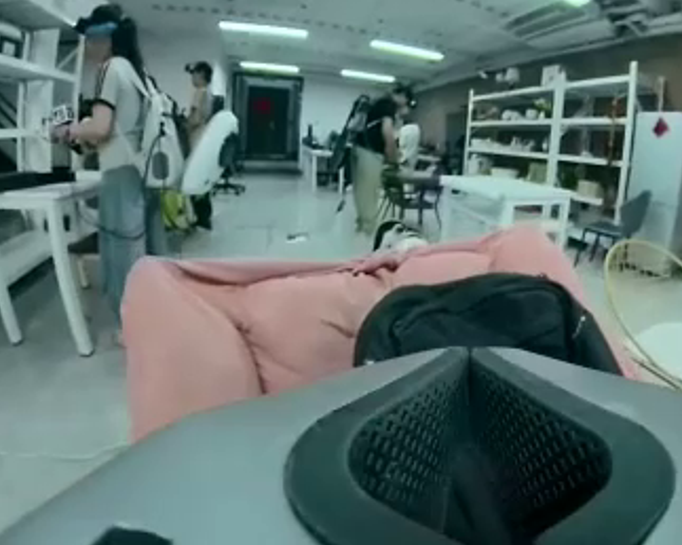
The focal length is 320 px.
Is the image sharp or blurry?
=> Somewhat blurry
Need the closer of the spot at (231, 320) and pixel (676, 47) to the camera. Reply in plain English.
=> I'd say the spot at (231, 320).
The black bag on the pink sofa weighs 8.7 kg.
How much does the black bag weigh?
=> 8.7 kg
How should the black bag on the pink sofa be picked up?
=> By its strap or top edge
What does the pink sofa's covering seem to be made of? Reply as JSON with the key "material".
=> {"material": "fabric"}
